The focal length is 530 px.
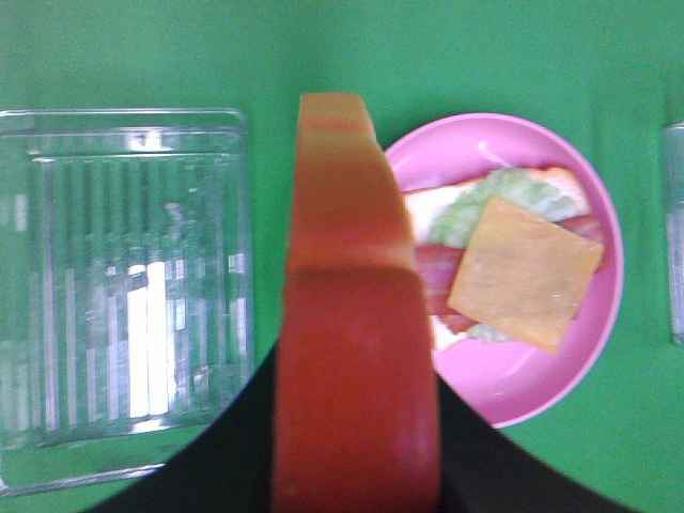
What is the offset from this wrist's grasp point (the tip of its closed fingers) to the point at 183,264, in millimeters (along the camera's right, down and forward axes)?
(-101, -12, 219)

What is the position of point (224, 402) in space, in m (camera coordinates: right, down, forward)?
(-0.075, 0.110, 0.345)

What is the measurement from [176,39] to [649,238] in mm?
378

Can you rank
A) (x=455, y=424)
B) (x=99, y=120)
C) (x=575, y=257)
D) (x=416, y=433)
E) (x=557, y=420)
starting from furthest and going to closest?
(x=557, y=420) → (x=575, y=257) → (x=99, y=120) → (x=455, y=424) → (x=416, y=433)

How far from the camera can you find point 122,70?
13.24 inches

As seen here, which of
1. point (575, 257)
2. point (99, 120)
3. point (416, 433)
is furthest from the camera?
point (575, 257)

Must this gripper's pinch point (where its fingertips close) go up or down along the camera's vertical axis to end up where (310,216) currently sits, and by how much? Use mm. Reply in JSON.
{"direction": "up", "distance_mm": 34}

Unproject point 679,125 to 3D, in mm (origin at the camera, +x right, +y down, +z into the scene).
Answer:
(269, -85, 423)

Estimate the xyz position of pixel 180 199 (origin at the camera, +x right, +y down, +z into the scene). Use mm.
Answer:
(-103, -22, 341)

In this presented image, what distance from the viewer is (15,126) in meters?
0.323

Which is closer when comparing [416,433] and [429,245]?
[416,433]

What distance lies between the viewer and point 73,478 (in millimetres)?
324

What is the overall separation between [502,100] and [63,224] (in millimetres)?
311

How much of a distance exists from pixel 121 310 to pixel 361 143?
27.7 centimetres

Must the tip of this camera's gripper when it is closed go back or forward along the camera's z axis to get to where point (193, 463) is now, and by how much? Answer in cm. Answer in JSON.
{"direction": "back", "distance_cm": 5.1}

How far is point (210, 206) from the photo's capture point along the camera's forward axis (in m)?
0.344

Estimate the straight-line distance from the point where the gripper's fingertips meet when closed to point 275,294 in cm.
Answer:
23.7

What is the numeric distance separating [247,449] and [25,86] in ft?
1.086

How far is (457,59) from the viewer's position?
15.09 inches

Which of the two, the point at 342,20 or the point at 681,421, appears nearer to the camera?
the point at 342,20

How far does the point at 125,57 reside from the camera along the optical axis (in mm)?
337

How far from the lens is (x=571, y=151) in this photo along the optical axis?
1.201 ft

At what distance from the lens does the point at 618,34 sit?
1.348 feet

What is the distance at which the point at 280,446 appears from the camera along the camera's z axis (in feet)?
0.197

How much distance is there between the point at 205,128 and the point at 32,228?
120 millimetres

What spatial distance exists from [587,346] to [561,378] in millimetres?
30

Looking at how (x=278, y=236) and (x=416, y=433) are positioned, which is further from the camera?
(x=278, y=236)
